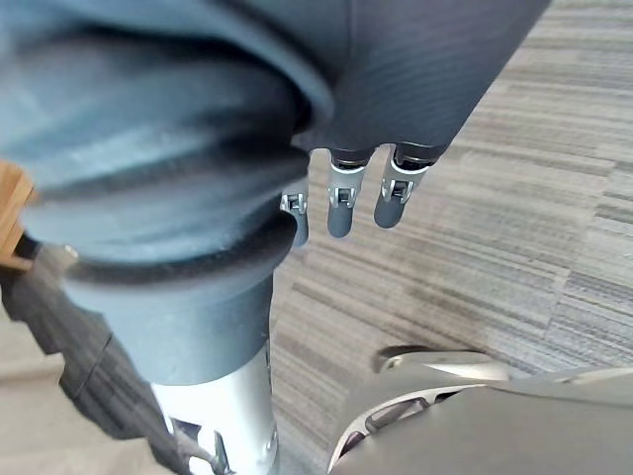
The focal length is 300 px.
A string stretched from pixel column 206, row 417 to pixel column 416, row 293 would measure 0.519 m.
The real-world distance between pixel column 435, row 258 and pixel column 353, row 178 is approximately 0.437 m.
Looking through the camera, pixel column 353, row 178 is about 0.155 m away.
